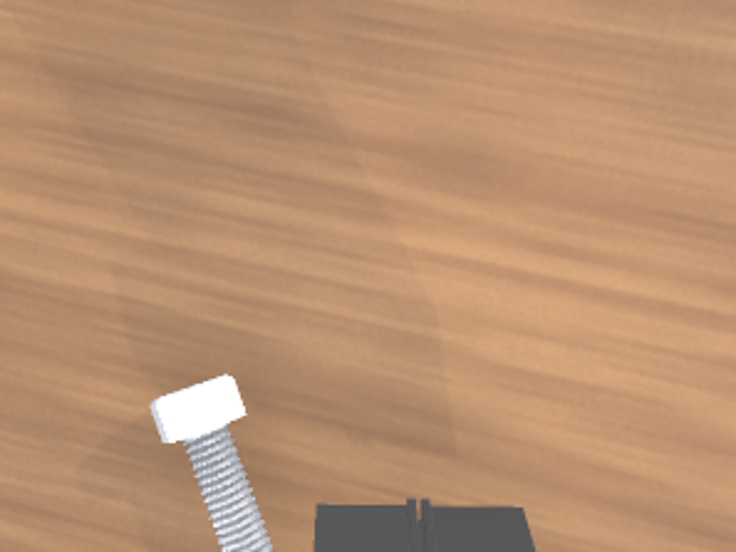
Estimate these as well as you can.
Judging by eye, the spot at pixel x=286, y=424 is 13.3 cm from the camera.
The distance between the lens and the bolt located at x=236, y=518 is 12.3 cm.
Seen from the camera, the spot at pixel x=97, y=340 lies at a depth of 13.6 cm.
